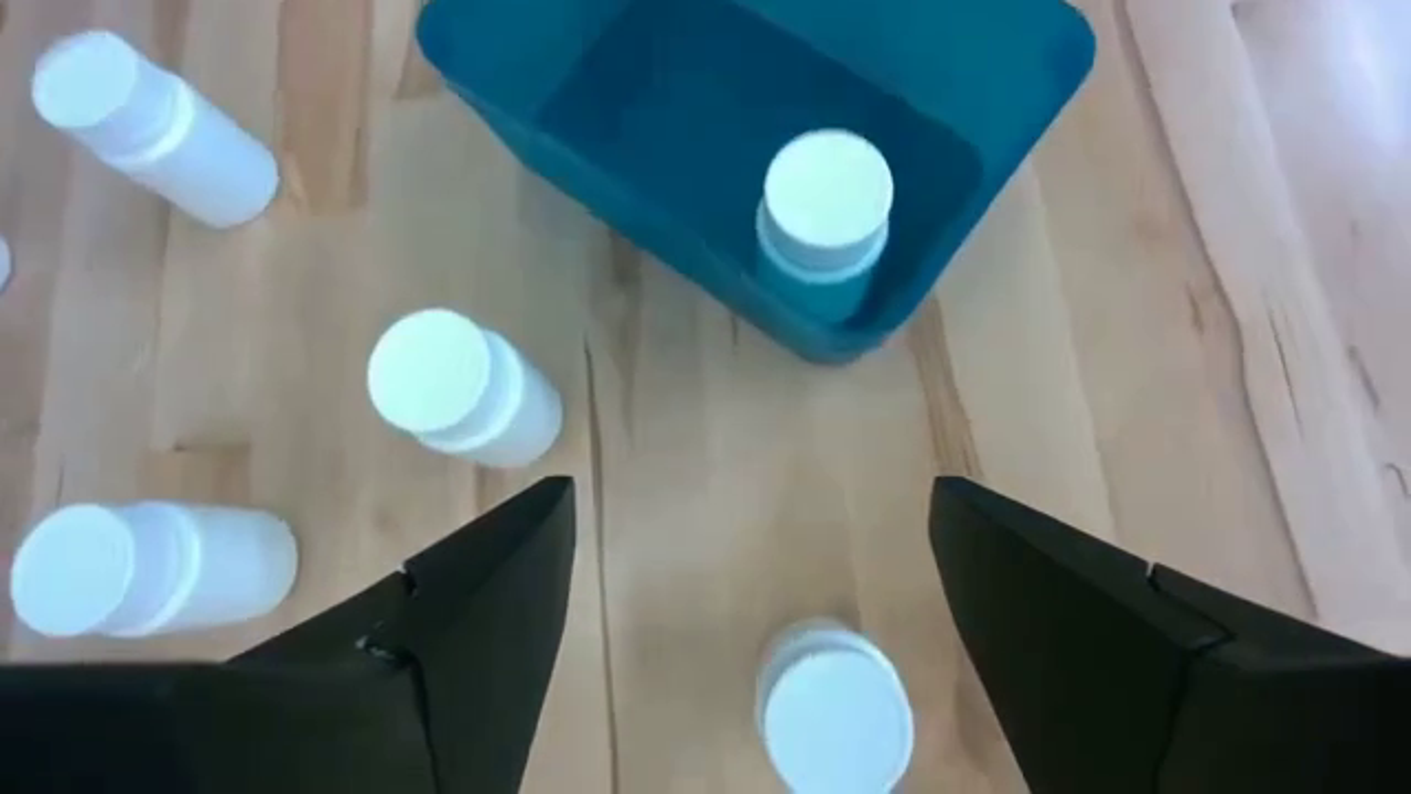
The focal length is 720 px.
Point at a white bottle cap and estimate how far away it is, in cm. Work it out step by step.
Location: (100, 89)
Edge pixels: (74, 135), (136, 49)
Span in pixels = √((136 - 74)² + (135 - 49)²) = 106 px
True span ≈ 3.4 cm
Depth = focal length · true span / span in pixels = 720 · 3.4 / 106 = 23.1 cm
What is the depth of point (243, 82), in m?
0.31
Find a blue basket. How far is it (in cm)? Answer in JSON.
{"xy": [644, 95], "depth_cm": 29.2}
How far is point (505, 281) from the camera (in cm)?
28.0
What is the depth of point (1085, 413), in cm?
25.0
